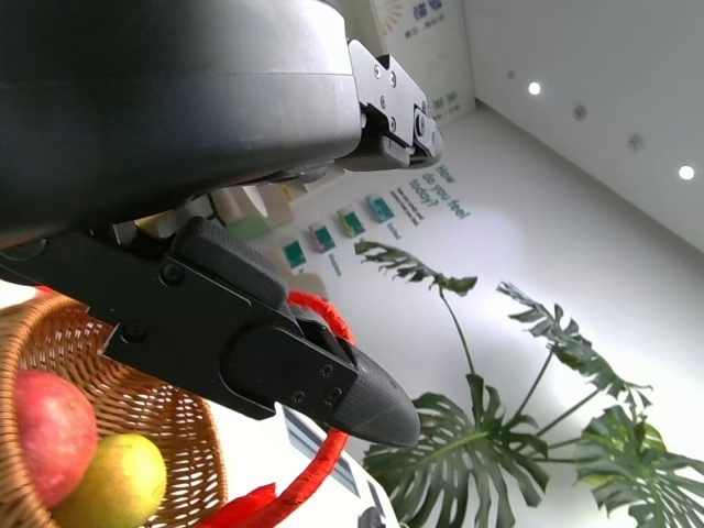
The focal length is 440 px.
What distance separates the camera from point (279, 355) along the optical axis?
0.326ft

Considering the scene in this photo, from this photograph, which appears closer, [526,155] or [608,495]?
[608,495]

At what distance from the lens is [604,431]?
149.9 cm

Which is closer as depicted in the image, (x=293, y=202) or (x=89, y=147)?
(x=89, y=147)

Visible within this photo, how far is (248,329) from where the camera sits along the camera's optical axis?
9.5 centimetres

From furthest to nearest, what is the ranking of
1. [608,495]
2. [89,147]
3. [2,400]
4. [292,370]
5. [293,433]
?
[608,495], [293,433], [2,400], [292,370], [89,147]

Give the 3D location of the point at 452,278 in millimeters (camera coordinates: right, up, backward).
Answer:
(452, -70, -2081)

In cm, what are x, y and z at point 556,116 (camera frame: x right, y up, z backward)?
(141.7, 106.2, -309.8)

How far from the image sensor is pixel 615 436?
1520 mm

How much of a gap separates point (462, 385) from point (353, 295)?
1.054 meters

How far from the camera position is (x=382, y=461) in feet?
4.739

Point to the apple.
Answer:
(43, 435)

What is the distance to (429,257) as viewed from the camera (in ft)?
10.541

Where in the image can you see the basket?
[122, 380]

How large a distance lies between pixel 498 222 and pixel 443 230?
40.4 cm

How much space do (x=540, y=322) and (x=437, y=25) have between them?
2629 mm

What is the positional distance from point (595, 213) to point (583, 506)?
6.009ft

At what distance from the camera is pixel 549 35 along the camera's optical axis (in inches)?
107.26

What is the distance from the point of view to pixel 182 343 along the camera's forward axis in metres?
0.089
